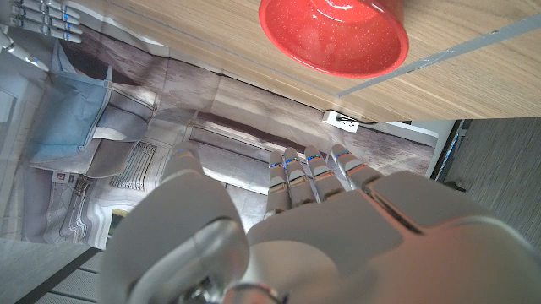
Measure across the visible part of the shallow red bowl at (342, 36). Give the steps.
Physical size ~ 15.8 cm
Edges: (270, 38), (407, 38)
Size in pixels = 407 - 270 = 137 px
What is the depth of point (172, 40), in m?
0.66
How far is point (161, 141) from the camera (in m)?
0.76
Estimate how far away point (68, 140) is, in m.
0.73
